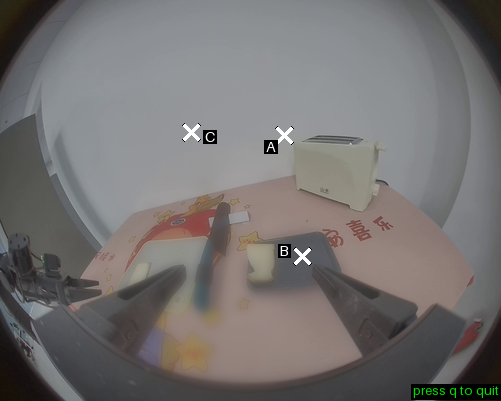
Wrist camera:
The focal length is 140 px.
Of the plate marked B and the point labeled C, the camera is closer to the plate marked B.
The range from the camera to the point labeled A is 47 centimetres.
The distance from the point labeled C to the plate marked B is 54 centimetres.
